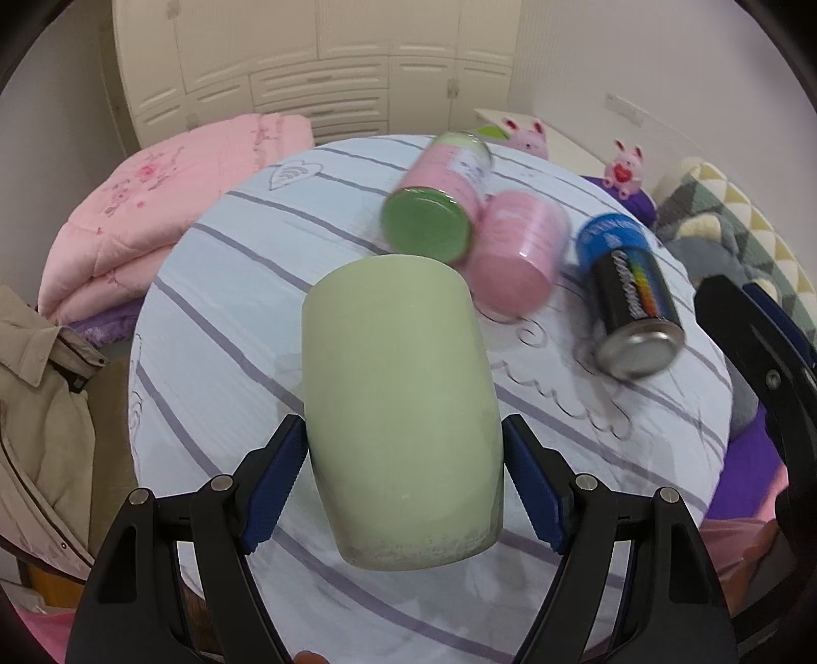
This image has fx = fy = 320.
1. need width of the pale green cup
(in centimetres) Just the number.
6.7
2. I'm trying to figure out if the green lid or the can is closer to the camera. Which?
can
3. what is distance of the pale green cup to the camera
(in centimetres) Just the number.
9.1
